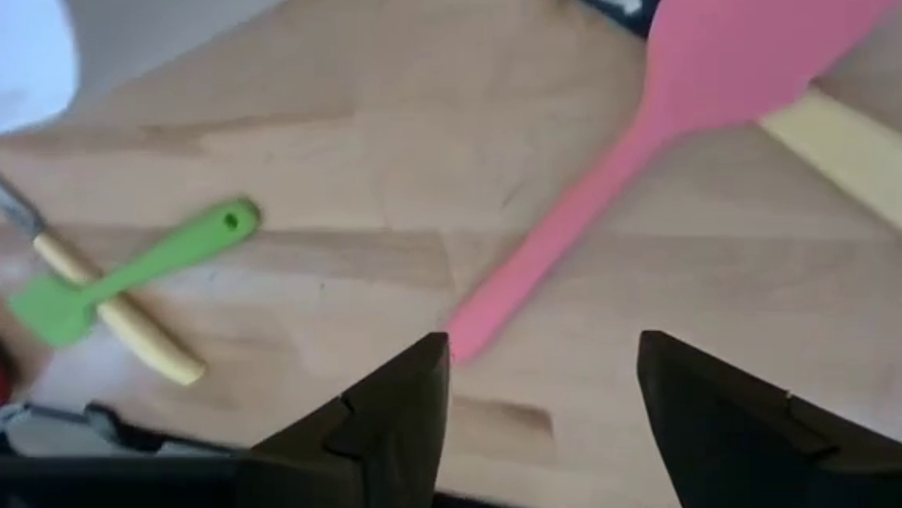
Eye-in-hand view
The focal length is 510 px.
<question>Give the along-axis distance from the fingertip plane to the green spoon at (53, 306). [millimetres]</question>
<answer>about 179 millimetres</answer>
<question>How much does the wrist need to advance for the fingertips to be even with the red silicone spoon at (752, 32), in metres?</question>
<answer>about 0.031 metres</answer>
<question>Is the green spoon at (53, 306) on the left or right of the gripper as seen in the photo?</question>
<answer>left</answer>
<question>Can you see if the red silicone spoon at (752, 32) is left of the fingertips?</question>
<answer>nope</answer>
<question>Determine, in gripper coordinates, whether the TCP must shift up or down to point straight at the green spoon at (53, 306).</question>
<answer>down</answer>
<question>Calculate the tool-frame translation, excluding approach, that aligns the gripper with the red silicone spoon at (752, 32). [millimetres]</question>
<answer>49 millimetres to the right, 64 millimetres up</answer>
